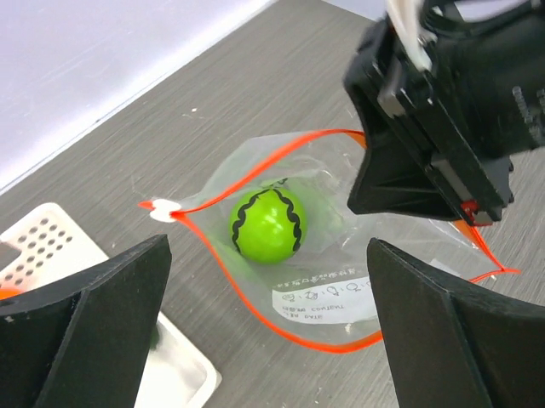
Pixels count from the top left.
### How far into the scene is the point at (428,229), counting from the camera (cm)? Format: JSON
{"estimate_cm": 42.2}

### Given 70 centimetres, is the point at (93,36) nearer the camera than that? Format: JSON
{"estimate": true}

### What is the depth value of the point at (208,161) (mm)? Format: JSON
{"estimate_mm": 510}

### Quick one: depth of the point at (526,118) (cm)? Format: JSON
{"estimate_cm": 12.3}

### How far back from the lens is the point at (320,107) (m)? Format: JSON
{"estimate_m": 0.551}

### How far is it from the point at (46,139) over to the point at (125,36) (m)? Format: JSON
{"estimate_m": 0.213}

